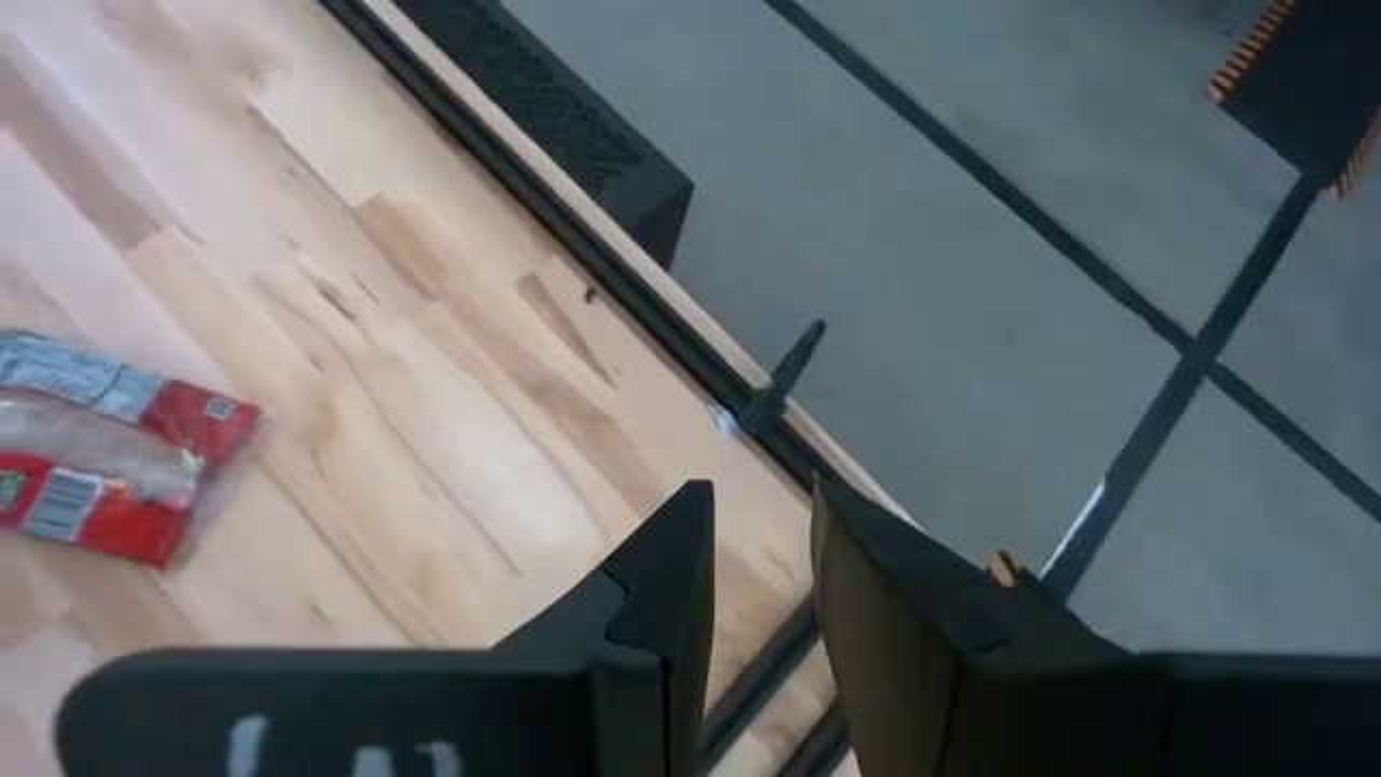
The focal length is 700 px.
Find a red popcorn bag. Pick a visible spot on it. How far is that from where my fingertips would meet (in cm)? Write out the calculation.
Where the fingertips would meet: at (765, 510), depth: about 10.9 cm
Red popcorn bag: at (121, 441), depth: about 40.7 cm
Ahead = object depth - fingertip depth = 40.7 - 10.9 = 29.8 cm
Right of the fingertips: about -35.2 cm
Down from the fingertips: about 1.1 cm
Total distance = sqrt(ahead^2 + right^2 + down^2) = sqrt(29.8^2 + (-35.2)^2 + 1.1^2) = 46.1 cm
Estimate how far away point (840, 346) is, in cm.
154.8
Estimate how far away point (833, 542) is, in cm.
9.3
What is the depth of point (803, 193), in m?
1.679
